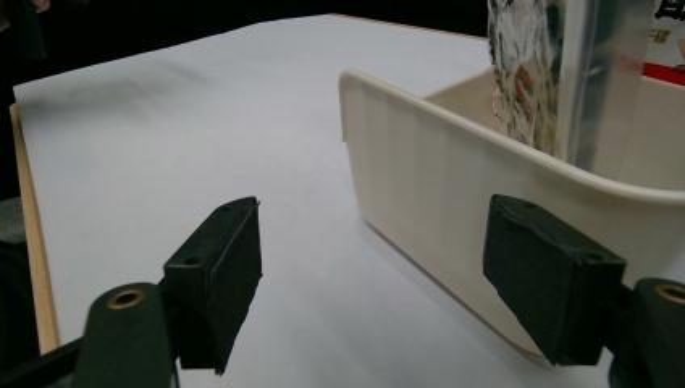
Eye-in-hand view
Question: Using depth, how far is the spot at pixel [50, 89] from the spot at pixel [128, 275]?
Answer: 0.417 metres

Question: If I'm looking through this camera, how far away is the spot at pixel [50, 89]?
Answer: 0.459 metres

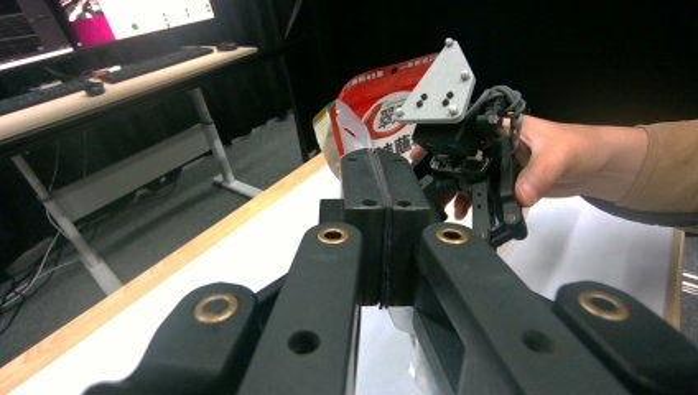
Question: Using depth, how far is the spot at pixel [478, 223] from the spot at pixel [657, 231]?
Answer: 0.335 metres

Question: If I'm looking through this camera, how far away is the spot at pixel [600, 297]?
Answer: 0.060 metres

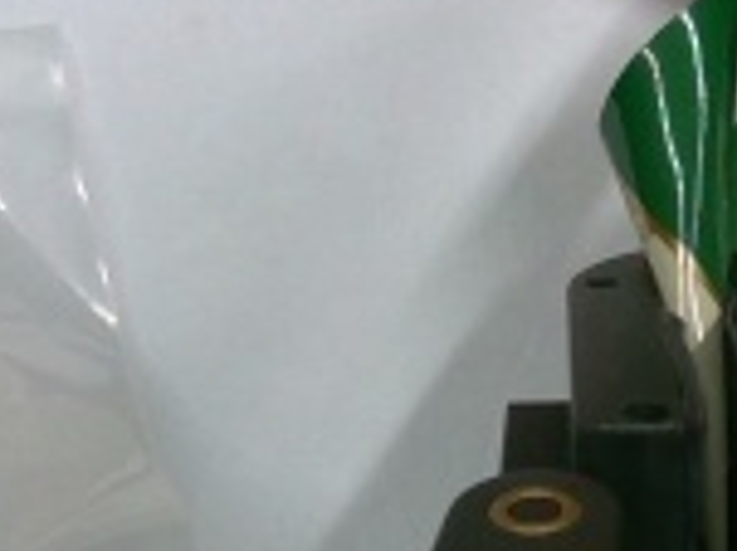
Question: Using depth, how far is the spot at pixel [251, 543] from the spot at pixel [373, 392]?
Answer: 0.019 metres

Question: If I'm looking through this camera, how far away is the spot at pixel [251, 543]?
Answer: 0.107 metres

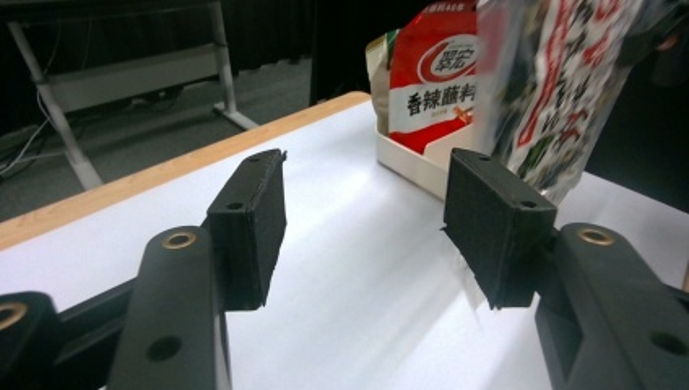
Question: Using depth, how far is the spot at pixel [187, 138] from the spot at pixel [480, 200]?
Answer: 1.886 metres

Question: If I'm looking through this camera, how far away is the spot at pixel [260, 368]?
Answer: 0.272 metres

